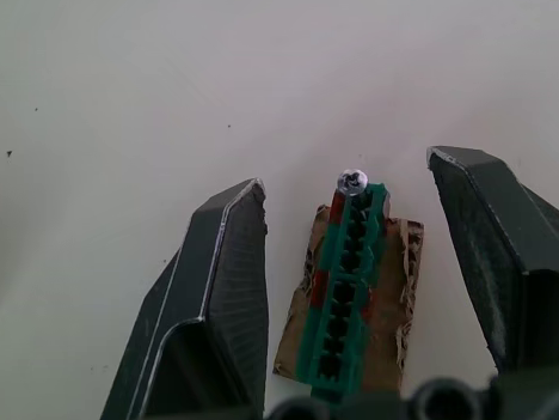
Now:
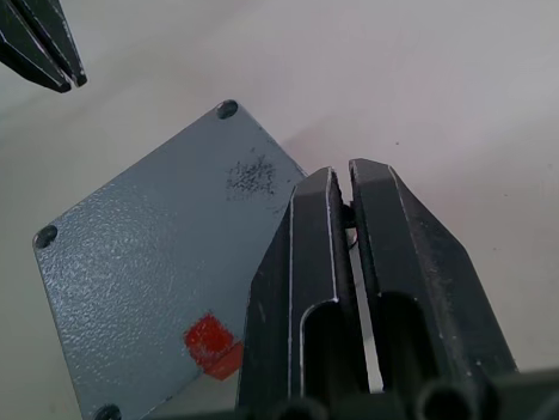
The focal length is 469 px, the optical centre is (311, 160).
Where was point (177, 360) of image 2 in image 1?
out of view
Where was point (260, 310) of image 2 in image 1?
on the gripper
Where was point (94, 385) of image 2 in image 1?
out of view
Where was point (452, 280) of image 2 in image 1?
on the gripper
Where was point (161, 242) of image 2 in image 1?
out of view
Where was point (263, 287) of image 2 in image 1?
on the gripper
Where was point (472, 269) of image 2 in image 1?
on the gripper
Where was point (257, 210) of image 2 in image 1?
out of view
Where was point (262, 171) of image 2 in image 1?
out of view
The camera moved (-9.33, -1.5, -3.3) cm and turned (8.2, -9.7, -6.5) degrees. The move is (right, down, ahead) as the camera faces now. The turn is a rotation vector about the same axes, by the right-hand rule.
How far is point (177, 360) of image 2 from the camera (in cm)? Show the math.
In image 1: out of view, so can't triangulate
Estimated depth ≈ 10.7 cm
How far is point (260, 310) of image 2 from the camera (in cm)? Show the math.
In image 1: it moves with the camera, so can't triangulate
Estimated depth ≈ 6.6 cm
